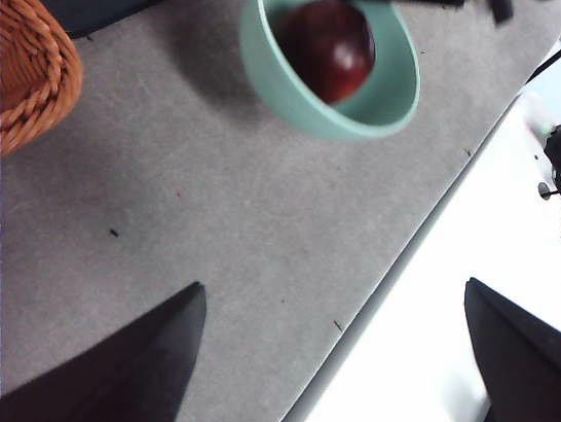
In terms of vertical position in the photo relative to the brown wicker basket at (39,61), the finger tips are further down.
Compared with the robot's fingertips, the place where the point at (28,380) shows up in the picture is lower.
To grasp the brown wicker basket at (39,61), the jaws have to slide left.
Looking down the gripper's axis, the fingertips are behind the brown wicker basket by 119 millimeters.
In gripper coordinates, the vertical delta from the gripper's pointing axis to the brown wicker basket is 47 millimeters up.
